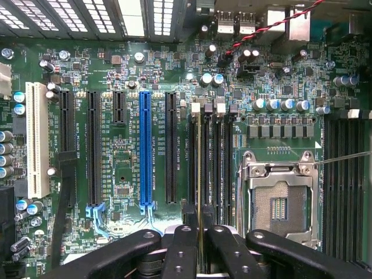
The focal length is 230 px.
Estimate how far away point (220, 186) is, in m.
0.199
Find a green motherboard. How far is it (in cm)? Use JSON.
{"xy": [122, 75], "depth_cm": 18.9}
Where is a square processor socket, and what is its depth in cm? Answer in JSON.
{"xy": [279, 200], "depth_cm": 20.5}
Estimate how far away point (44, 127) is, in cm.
17.6
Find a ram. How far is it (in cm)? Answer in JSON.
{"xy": [199, 162], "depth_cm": 19.2}
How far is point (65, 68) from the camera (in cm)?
18.4
